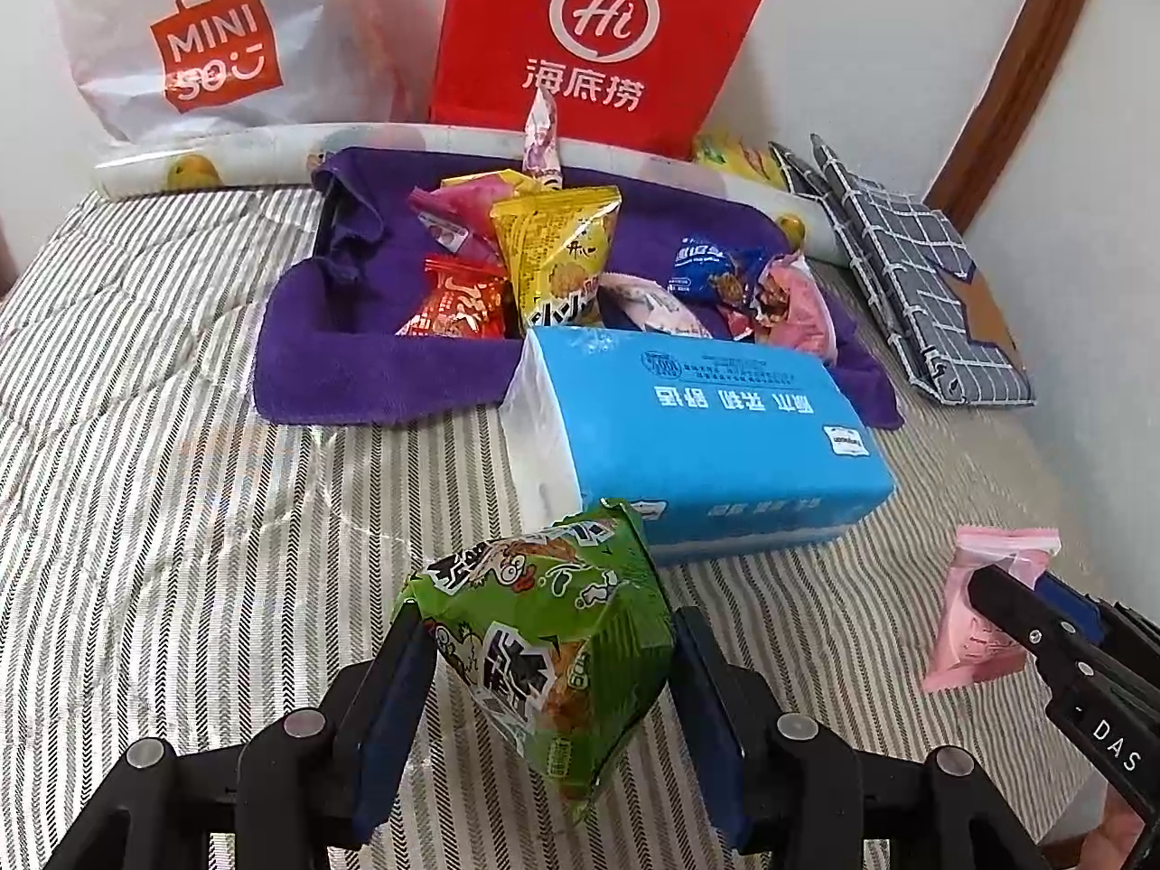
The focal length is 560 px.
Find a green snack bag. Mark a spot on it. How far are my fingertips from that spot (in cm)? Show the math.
Where the fingertips would meet: pixel (551, 622), depth ≈ 13.1 cm
Green snack bag: pixel (550, 631), depth ≈ 9.9 cm
Ahead = object depth − fingertip depth = 9.9 − 13.1 = -3.2 cm
Right of the fingertips ≈ 0.0 cm
Down from the fingertips ≈ -0.7 cm
Total distance = √(ahead² + right² + down²) = √((-3.2)² + 0.0² + (-0.7)²) = 3.3 cm
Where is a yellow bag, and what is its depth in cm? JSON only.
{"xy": [555, 260], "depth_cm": 24.0}
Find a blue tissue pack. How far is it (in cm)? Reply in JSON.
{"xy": [704, 441], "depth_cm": 19.2}
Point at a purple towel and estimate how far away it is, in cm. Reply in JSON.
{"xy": [360, 369], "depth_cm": 21.1}
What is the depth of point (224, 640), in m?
0.163
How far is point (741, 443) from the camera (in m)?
0.197
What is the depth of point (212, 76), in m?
0.256
